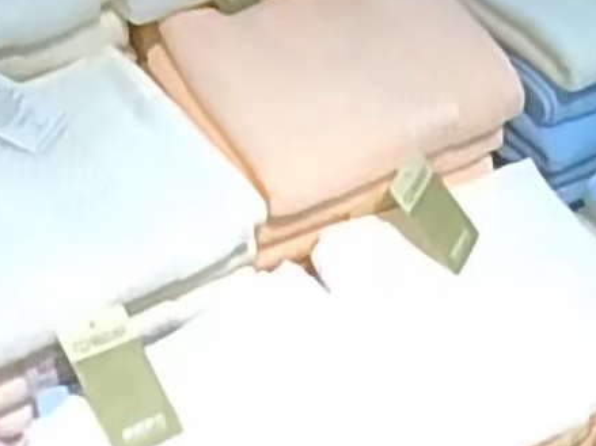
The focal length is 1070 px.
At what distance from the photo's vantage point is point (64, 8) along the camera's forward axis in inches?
25.79

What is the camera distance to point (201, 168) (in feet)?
2.067

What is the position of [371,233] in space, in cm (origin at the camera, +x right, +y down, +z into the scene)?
(4.9, 0.7, 70.9)

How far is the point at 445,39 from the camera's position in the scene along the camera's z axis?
69.3 cm

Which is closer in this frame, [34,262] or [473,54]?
[34,262]

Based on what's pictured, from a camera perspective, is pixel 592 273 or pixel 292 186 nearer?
pixel 292 186

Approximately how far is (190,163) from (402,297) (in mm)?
167

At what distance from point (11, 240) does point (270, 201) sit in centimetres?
14.8

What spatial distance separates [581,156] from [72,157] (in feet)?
1.154

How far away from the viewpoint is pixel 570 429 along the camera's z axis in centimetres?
61.0

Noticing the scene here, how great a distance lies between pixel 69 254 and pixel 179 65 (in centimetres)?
14.5

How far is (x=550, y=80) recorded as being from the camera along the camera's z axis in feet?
2.296

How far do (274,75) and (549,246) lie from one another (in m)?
0.215

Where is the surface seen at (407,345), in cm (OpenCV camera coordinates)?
(7.0, 7.8, 67.7)

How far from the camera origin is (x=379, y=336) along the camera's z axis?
66.9 cm

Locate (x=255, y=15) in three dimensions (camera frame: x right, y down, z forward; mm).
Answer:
(-28, -138, 707)

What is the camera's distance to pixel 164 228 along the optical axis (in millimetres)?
616

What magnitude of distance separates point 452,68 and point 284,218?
0.500 feet

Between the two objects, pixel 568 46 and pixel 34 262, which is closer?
pixel 34 262

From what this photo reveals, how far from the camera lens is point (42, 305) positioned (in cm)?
60.4

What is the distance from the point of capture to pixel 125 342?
0.574m
